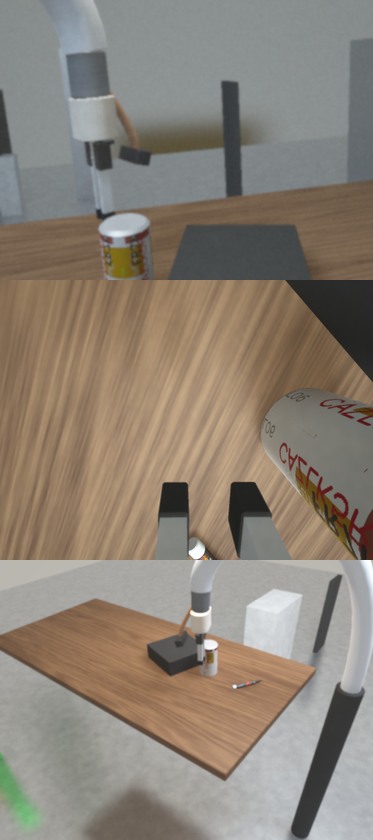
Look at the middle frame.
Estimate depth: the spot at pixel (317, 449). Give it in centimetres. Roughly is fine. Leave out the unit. 11
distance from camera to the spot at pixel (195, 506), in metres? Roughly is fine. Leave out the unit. 0.20
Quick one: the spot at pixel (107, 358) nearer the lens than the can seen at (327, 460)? No.
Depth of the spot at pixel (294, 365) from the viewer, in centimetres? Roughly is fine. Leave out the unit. 17
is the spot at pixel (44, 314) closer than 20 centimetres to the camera Yes.
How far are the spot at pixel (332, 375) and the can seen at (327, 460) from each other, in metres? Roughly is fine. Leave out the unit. 0.10
